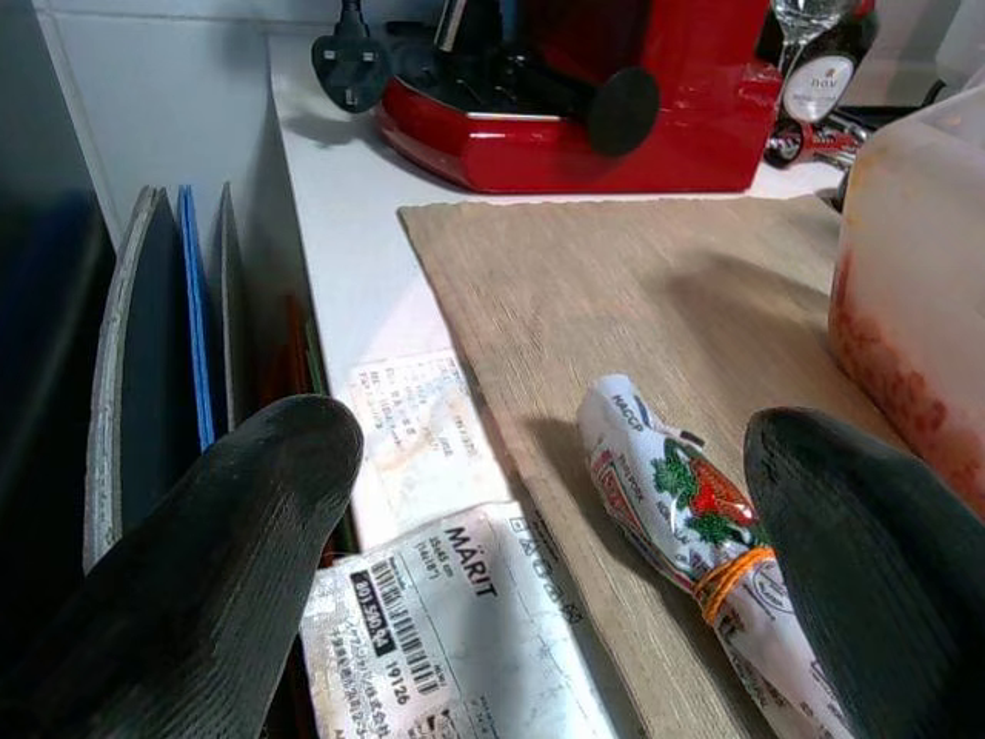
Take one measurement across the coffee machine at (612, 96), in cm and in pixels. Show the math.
True size ≈ 29.1 cm
Edge pixels: (330, 96), (777, 96)
Apparent size = 777 - 330 = 447 px
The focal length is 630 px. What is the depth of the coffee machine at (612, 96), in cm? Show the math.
Depth = focal length · true size / apparent size = 630 · 29.1 / 447 = 41.0 cm
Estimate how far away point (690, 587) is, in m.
0.164
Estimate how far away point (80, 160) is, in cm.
41.8
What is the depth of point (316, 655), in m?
0.152
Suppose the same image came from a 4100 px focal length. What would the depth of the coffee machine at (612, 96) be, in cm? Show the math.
Depth = focal length · true size / apparent size = 4100 · 29.1 / 447 = 266.9 cm
